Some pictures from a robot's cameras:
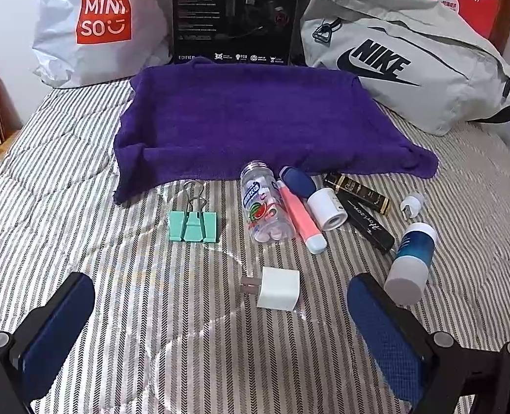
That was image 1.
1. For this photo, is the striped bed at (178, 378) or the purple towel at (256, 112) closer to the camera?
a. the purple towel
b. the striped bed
b.
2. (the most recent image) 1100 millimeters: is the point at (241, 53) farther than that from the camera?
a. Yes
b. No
b.
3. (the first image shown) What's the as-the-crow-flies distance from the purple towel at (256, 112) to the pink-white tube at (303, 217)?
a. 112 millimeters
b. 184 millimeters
b.
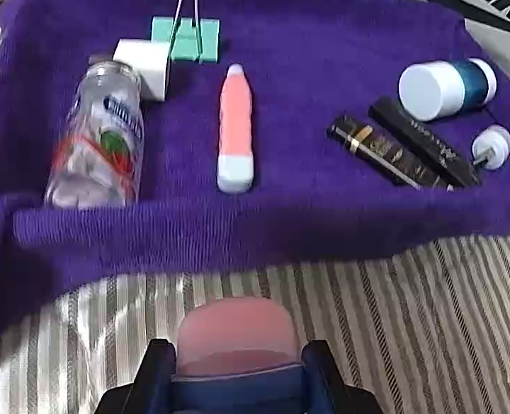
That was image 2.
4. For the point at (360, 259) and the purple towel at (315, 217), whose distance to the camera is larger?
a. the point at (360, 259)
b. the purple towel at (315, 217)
a.
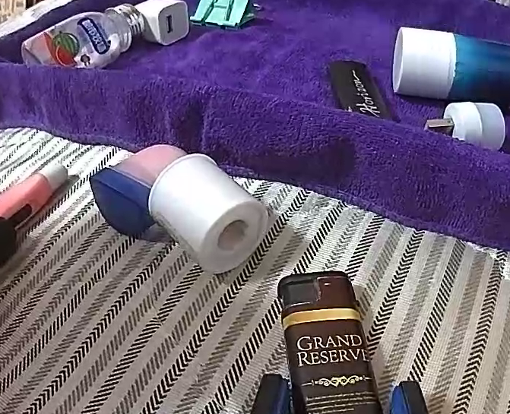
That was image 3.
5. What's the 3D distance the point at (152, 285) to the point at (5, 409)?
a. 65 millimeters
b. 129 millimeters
a.
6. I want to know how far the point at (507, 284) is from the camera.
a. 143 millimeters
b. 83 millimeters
a.
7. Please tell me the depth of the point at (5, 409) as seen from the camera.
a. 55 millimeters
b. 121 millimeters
b.
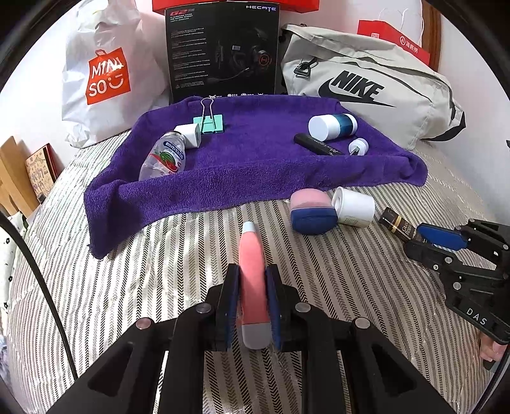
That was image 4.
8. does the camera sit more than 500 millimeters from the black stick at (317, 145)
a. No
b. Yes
a.
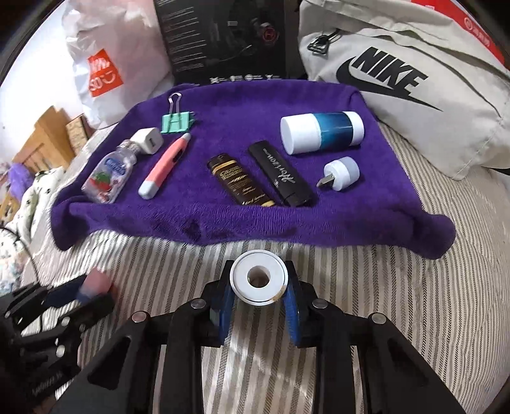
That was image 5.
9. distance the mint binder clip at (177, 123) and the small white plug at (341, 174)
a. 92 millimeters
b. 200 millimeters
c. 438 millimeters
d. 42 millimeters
b.
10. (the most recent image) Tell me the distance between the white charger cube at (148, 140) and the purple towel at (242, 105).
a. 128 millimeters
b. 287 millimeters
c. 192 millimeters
a.
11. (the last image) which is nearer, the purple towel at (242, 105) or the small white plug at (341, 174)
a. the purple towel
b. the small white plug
b.
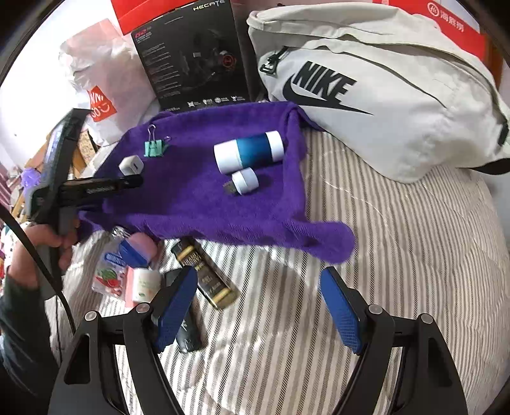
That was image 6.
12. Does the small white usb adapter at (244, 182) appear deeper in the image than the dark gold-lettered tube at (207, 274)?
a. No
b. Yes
b.
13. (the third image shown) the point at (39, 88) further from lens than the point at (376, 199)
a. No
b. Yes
b.
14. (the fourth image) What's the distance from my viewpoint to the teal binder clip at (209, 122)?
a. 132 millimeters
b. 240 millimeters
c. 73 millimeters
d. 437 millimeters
b.
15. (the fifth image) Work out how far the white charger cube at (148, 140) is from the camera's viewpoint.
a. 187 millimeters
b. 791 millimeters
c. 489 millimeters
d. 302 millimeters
a.
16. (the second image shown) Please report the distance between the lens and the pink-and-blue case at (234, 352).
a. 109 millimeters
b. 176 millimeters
a.
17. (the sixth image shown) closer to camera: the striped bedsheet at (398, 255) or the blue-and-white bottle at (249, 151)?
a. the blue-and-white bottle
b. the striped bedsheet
b.
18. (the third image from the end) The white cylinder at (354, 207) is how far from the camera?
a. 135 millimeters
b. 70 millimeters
a.
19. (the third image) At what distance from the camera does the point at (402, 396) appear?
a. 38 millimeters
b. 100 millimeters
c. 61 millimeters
b.
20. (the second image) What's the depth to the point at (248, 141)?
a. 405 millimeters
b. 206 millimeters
b.
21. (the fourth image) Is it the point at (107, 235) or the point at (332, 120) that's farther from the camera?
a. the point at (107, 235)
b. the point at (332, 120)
b.
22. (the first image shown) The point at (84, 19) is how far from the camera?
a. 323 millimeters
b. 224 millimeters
a.
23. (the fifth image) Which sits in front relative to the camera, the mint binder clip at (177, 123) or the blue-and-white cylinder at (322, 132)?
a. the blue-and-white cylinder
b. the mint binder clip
a.
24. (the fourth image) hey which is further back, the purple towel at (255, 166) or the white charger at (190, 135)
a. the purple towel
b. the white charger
b.
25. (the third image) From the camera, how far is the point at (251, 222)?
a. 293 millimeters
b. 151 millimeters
b.
